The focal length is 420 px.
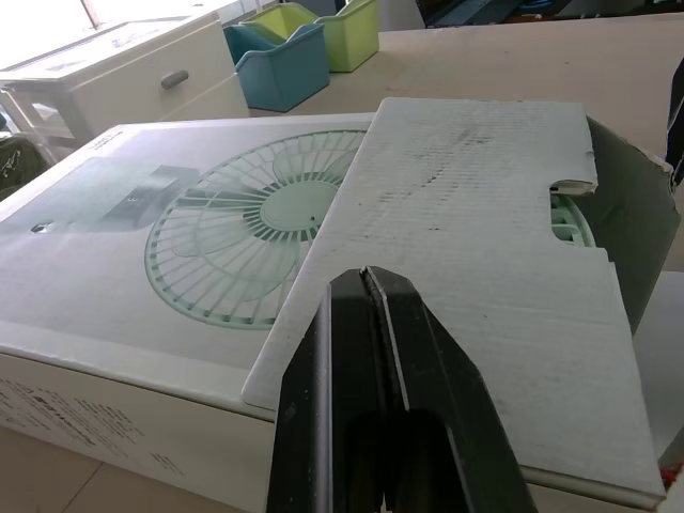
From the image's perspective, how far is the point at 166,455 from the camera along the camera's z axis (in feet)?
0.438

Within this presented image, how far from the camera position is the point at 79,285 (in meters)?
0.132

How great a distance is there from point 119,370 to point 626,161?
16.3 centimetres

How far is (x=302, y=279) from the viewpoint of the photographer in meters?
0.116

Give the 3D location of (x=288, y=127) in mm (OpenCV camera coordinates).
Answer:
(-27, -58, 196)

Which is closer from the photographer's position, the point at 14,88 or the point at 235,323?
the point at 235,323

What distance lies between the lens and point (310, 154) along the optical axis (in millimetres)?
173

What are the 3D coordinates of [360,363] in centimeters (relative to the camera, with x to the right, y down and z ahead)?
(0.2, 1.7, 6.5)

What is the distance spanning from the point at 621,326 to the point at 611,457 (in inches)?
1.18

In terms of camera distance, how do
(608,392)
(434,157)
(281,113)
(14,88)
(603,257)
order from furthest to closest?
1. (281,113)
2. (14,88)
3. (434,157)
4. (603,257)
5. (608,392)

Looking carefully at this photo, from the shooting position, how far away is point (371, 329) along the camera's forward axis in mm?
75

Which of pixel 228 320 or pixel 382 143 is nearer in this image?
pixel 228 320

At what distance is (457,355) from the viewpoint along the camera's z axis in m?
0.074

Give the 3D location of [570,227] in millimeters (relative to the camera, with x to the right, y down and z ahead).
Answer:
(64, -7, 119)

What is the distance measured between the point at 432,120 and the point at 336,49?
38.4cm

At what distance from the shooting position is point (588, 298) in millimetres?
98

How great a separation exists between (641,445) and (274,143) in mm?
163

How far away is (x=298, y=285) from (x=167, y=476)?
3.81 inches

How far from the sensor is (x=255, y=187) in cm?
16.1

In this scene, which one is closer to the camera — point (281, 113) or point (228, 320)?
point (228, 320)

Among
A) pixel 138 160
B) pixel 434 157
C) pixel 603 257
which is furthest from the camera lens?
pixel 138 160

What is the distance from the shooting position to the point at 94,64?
300 mm

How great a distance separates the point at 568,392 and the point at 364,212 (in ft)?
0.247
